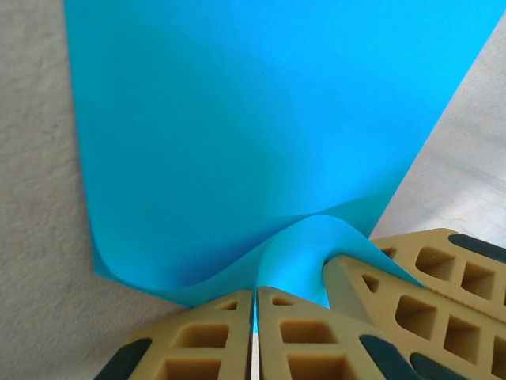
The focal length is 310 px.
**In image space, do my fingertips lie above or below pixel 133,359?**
above

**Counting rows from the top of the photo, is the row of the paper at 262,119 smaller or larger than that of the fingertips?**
smaller

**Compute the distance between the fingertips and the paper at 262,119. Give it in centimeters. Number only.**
5.9

